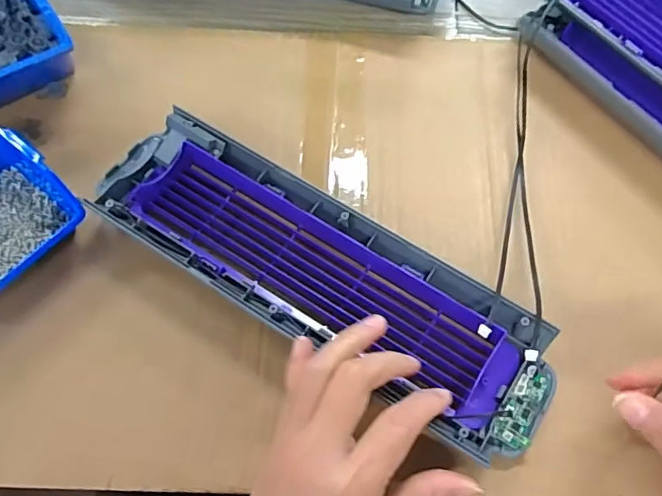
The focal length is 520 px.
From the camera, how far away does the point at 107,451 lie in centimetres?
27.4

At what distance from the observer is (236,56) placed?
1.322 feet

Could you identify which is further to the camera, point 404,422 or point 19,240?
point 19,240

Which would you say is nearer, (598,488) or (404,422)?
(404,422)

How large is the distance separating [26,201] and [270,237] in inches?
5.70

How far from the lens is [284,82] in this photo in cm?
39.3

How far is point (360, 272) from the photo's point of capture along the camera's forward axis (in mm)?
308

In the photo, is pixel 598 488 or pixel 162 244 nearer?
pixel 598 488

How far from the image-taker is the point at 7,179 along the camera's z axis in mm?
332

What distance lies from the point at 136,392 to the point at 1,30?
290mm

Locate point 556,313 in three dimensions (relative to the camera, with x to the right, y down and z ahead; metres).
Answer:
(0.137, 0.040, 0.305)

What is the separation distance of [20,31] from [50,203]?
15.6cm

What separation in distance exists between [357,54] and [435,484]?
12.16 inches

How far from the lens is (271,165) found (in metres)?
0.324

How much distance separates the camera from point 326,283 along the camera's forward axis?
0.308 metres

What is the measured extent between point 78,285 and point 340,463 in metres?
0.200

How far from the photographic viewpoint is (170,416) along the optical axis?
0.929 feet

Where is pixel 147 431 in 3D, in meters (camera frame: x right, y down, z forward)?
(-0.098, 0.099, 0.280)

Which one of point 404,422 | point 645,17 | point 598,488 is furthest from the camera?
point 645,17

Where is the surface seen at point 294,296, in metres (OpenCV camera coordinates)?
(-0.021, 0.029, 0.304)

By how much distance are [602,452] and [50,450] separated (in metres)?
0.294

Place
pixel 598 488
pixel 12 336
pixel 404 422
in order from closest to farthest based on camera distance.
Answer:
1. pixel 404 422
2. pixel 598 488
3. pixel 12 336

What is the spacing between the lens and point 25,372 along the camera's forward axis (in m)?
0.291
